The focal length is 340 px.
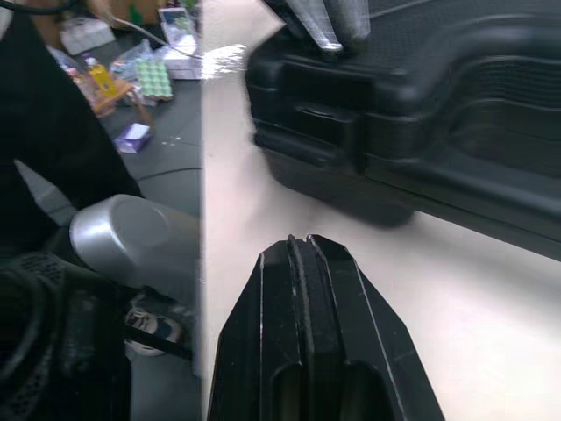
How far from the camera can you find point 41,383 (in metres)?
0.180

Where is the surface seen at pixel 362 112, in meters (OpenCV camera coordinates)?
(0.024, -0.029, 0.100)

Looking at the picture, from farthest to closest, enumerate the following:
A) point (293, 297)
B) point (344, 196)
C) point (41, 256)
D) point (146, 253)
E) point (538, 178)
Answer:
point (146, 253) → point (41, 256) → point (344, 196) → point (538, 178) → point (293, 297)

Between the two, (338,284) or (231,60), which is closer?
(338,284)

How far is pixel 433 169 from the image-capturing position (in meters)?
0.101

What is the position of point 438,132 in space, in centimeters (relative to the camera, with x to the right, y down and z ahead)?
(5.0, -2.5, 10.7)

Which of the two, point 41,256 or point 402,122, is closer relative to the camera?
point 402,122

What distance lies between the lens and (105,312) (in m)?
0.229

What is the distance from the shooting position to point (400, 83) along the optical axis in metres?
0.091

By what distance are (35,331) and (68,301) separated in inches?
1.12

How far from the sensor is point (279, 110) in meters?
0.120

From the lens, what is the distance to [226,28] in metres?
0.277

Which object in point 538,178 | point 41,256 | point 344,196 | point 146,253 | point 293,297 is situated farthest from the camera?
point 146,253

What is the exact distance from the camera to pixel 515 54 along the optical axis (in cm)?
9.9

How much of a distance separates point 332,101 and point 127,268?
25.4 centimetres

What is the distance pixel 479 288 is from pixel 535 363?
23 mm

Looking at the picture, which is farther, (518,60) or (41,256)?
(41,256)

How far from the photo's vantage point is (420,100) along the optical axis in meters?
0.092

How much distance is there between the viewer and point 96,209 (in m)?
0.302

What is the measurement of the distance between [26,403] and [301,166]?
18.2 centimetres

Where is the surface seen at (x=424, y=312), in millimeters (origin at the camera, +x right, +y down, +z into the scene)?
(44, 31, 104)

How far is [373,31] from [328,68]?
0.021 meters

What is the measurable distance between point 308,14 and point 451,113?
2.13 inches
